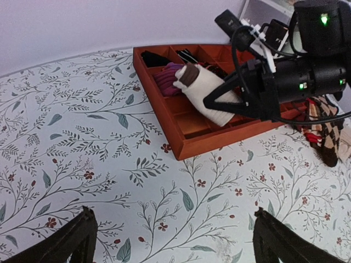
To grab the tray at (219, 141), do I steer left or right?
Right, no doubt.
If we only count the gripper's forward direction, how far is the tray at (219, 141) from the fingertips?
That'd be 0.195 m.
